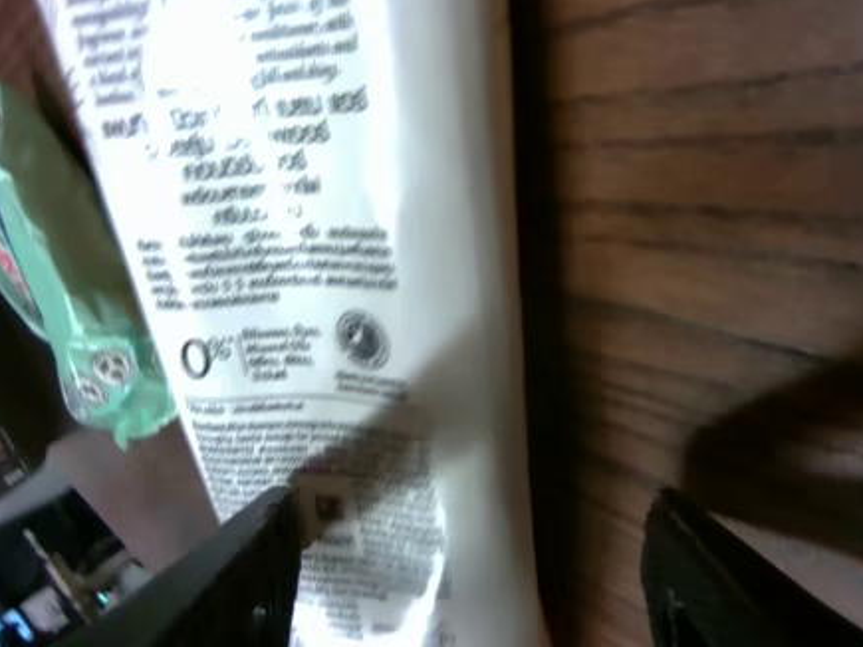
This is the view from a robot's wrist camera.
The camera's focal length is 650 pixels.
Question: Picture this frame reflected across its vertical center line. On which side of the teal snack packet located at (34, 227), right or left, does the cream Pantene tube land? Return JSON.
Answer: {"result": "left"}

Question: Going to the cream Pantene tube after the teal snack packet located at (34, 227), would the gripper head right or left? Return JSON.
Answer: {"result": "right"}

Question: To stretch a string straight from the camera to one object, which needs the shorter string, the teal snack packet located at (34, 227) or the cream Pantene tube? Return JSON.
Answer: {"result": "the cream Pantene tube"}

